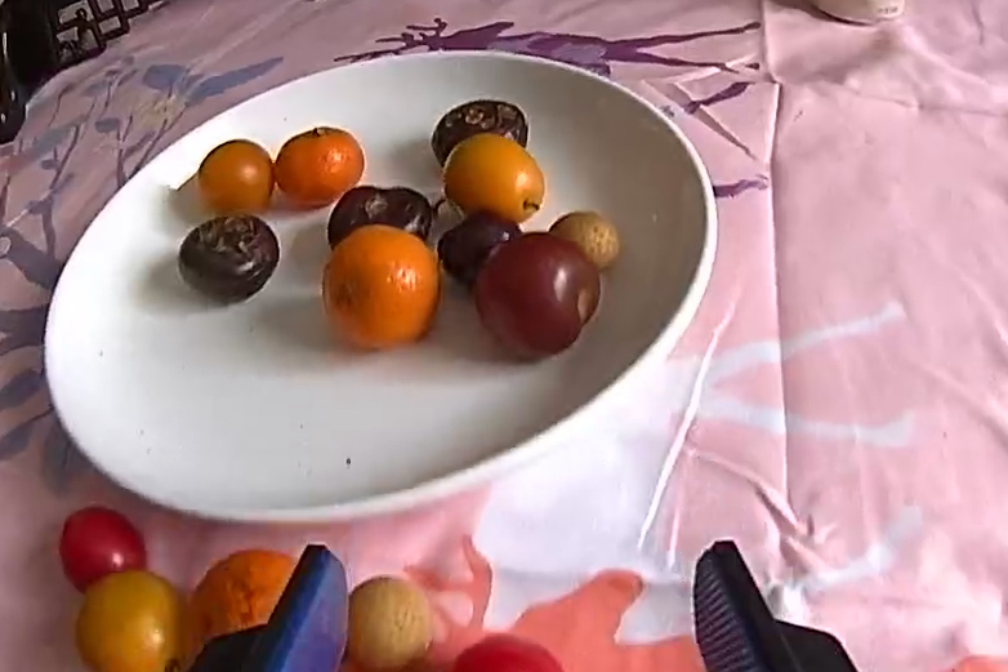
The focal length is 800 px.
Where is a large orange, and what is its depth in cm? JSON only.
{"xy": [379, 286], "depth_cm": 25.1}
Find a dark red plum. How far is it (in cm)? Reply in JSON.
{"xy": [536, 296], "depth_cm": 24.2}
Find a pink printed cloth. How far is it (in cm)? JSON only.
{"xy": [986, 320], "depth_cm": 25.2}
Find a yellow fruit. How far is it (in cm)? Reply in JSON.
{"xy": [130, 631], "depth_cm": 18.6}
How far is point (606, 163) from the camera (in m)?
0.315
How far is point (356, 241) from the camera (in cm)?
25.7
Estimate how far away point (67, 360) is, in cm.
25.7
